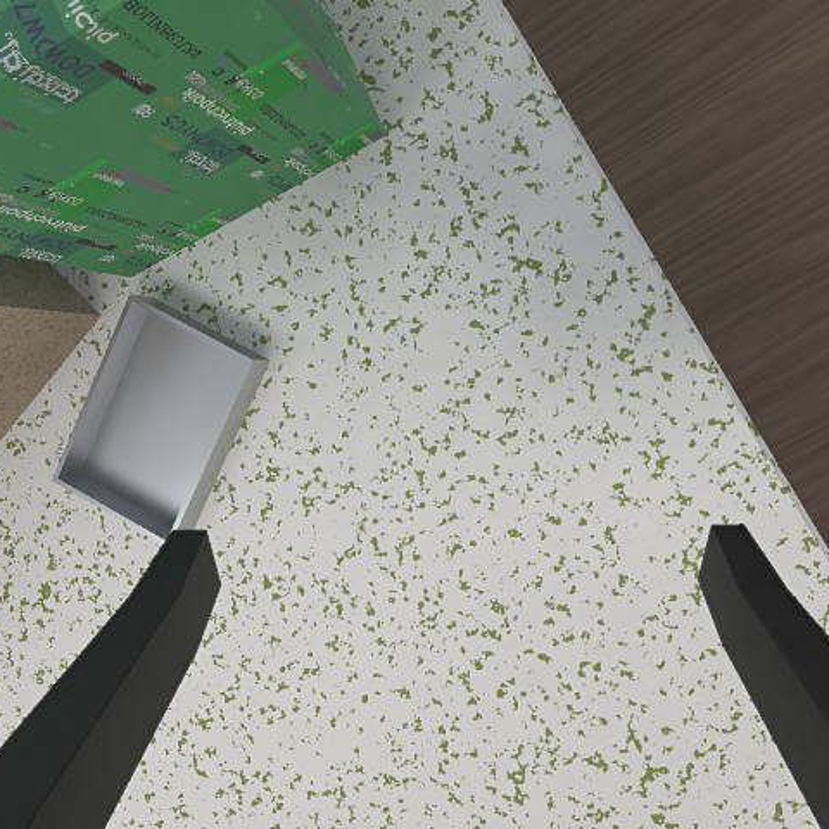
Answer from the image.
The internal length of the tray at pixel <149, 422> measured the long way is 6.1 centimetres.
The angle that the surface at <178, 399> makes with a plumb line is 90°.
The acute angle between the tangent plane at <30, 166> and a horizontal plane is 90°.
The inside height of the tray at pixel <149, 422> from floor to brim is 1.0 centimetres.
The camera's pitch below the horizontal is 75°.
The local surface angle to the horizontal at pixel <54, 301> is 90°.
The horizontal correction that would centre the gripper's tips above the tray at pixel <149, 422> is 10.9 centimetres.
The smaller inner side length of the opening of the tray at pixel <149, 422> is 4.1 centimetres.
